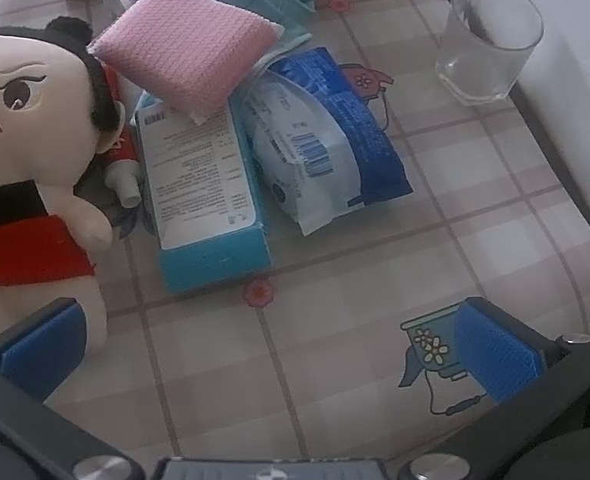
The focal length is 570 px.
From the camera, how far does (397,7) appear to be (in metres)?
0.492

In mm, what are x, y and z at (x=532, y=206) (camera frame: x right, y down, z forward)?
(179, -21, 410)

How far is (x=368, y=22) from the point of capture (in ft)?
1.580

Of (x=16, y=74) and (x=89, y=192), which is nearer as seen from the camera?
(x=16, y=74)

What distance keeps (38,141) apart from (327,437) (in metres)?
0.244

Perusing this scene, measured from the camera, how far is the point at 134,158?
386 millimetres

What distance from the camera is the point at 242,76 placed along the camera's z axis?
0.364 meters

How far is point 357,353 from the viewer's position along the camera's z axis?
357 millimetres

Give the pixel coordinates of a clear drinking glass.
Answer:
(489, 41)

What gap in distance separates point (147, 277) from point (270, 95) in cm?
14.9

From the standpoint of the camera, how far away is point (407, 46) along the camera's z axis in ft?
1.552

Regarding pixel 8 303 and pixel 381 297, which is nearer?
pixel 8 303

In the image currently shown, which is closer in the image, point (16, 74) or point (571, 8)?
point (16, 74)

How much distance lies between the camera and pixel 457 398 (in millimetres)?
354

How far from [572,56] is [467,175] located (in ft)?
0.420

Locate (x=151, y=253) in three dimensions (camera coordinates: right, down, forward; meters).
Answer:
(-0.095, 0.010, 0.379)

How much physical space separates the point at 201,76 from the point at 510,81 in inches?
9.45

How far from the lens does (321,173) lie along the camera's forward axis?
363 millimetres
